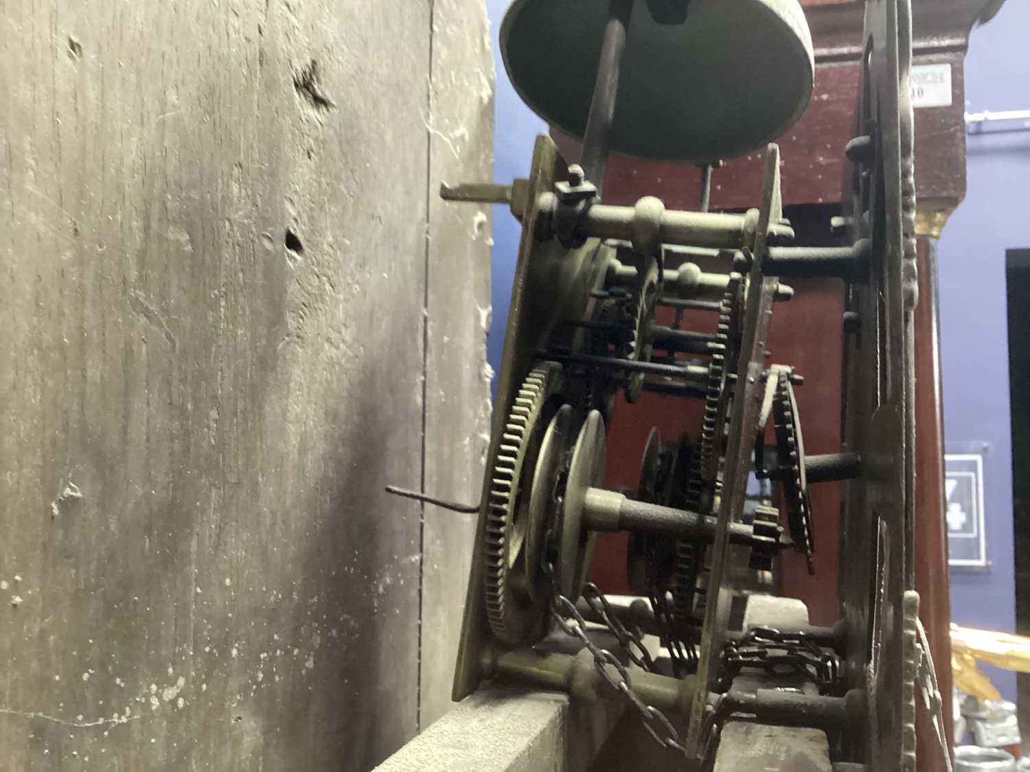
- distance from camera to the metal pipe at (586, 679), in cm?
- 34.2 cm
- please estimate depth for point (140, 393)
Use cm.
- 28.9 cm
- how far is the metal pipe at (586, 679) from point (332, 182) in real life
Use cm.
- 16.4 cm
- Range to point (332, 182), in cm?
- 36.6 cm
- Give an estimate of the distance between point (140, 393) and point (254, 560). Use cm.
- 6.3 cm
